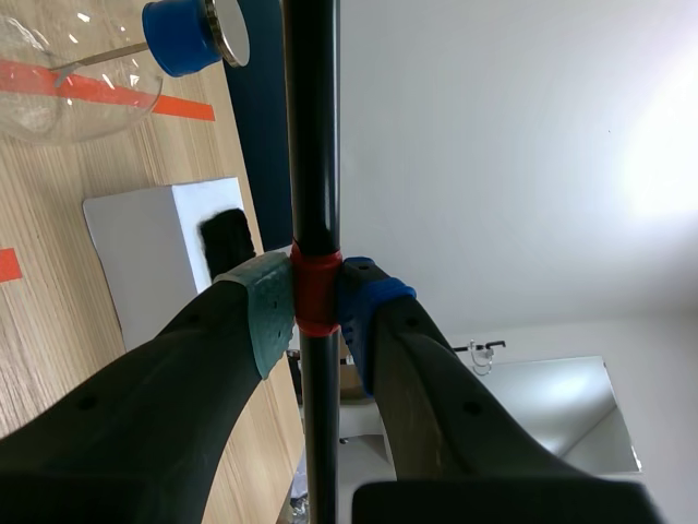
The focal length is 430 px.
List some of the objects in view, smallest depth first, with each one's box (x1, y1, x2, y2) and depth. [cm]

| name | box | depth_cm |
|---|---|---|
| blue cylinder | [142, 0, 221, 76] | 23.4 |
| clear glass bowl | [0, 0, 164, 144] | 28.9 |
| white box | [83, 178, 243, 350] | 31.4 |
| black brush | [198, 209, 256, 281] | 35.7 |

